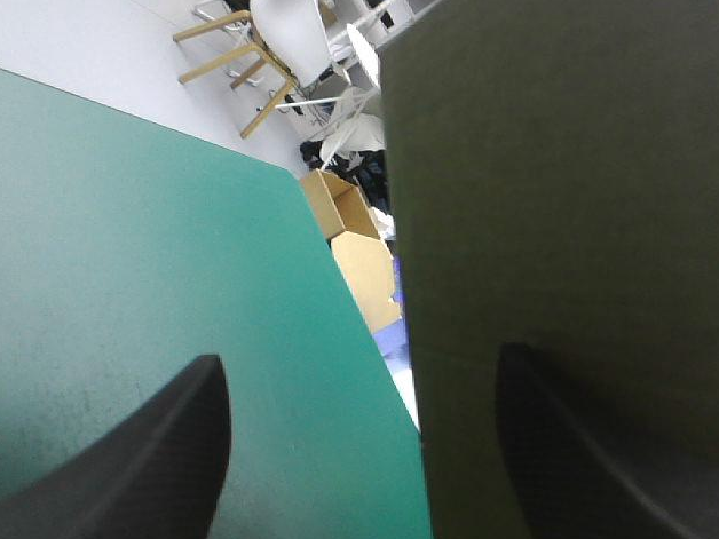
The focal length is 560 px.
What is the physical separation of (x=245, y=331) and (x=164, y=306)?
4.37 inches

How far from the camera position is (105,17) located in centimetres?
247.6

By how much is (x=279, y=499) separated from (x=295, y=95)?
436.6 centimetres

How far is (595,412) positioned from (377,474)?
632 mm

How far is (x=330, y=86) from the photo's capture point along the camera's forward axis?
15.878ft

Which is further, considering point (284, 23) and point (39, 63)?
point (284, 23)

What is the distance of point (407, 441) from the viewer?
0.804 metres

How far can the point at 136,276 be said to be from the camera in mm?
484

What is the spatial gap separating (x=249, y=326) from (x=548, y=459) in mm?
524

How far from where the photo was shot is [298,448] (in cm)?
56.8

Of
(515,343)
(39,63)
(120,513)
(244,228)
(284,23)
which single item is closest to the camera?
(120,513)

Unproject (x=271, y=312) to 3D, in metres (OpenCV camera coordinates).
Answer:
(-0.101, 0.050, 0.655)

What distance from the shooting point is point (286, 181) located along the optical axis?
2.970 feet

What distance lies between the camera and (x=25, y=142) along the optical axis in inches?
17.64

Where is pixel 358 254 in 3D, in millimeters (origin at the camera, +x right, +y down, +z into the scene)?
(-2, -42, 1573)

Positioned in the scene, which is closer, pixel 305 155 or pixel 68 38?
pixel 68 38

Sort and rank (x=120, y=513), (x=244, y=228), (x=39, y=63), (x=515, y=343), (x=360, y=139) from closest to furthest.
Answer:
1. (x=120, y=513)
2. (x=515, y=343)
3. (x=244, y=228)
4. (x=39, y=63)
5. (x=360, y=139)

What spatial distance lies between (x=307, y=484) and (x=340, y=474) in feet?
0.220

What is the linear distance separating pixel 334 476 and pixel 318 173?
1.024 meters

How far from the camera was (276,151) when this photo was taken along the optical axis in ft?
11.885

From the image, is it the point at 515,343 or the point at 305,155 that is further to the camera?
the point at 305,155

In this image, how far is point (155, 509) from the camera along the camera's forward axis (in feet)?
0.273

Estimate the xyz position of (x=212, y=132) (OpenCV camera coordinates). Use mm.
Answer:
(-757, -709, 2886)
